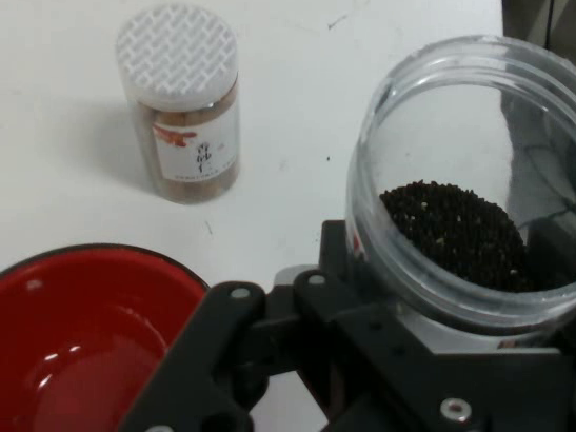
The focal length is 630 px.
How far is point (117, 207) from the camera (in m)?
0.423
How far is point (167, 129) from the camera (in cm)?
35.5
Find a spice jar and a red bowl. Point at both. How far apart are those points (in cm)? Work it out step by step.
Spice jar: pixel (176, 50), depth ~ 34.6 cm
Red bowl: pixel (92, 315), depth ~ 36.0 cm
Difference in the image plane ~ 15.5 cm
Depth difference = 36.0 - 34.6 = 1.4 cm
Straight-line distance = sqrt(difference in the image plane**2 + depth difference**2) = sqrt(15.5**2 + 1.4**2) = 15.6 cm
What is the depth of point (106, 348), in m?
0.364
